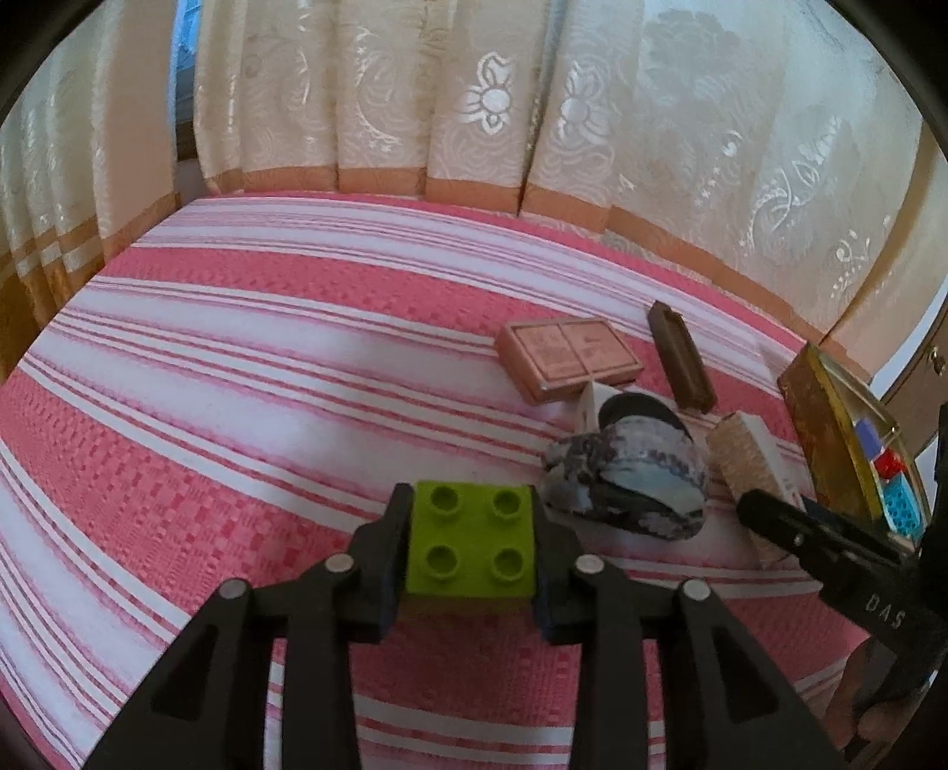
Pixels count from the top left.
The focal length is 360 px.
Query: From this photo, how wide is the lime green four-stud brick? I need it in inches.
Result: 1.3 inches
Query: What's the depth of the pink compact case in this frame? I need it in inches.
Result: 6.6 inches
Query: Distance from camera: which is greater, the lime green four-stud brick or the pink striped bed cover?
Result: the pink striped bed cover
Query: Can you measure the pink compact case at x=569, y=359 to the pink striped bed cover at x=237, y=385? I need it in inches.
Result: 6.3 inches
